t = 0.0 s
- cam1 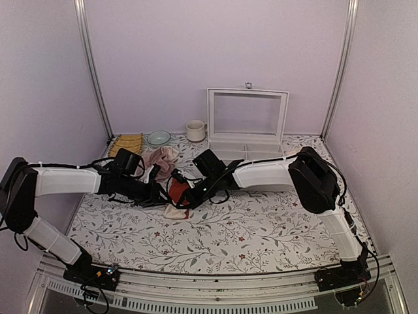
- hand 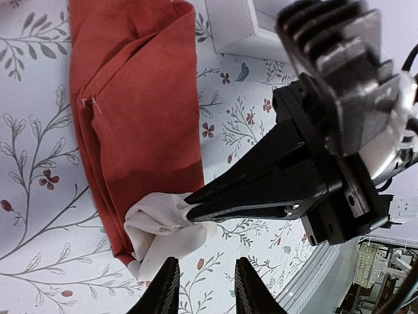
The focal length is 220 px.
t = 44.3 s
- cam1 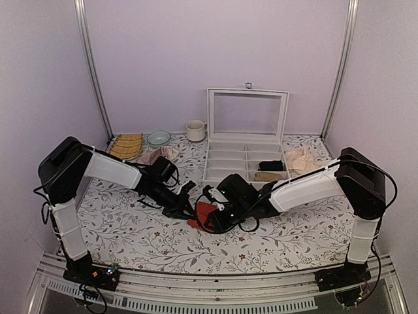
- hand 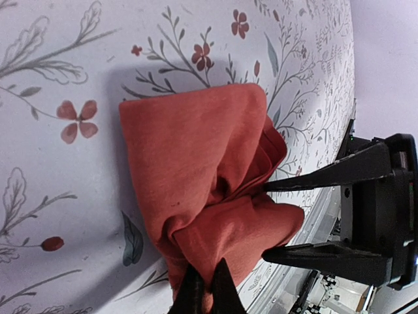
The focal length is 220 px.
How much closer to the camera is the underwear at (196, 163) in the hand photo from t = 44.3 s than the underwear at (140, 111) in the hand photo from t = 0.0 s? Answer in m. 0.05m
